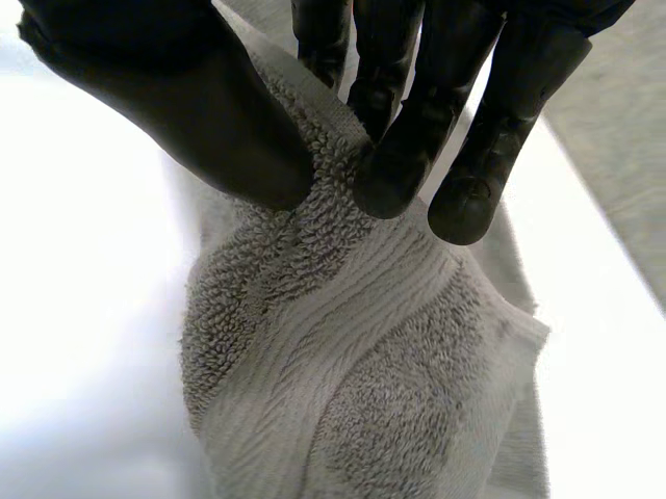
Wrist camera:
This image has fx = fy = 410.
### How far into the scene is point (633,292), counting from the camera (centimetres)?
approx. 56.2 centimetres

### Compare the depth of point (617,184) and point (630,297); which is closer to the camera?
point (630,297)

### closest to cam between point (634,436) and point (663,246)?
point (634,436)

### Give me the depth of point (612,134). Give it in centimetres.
approx. 65.1 centimetres

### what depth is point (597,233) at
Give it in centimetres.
approx. 60.0 centimetres

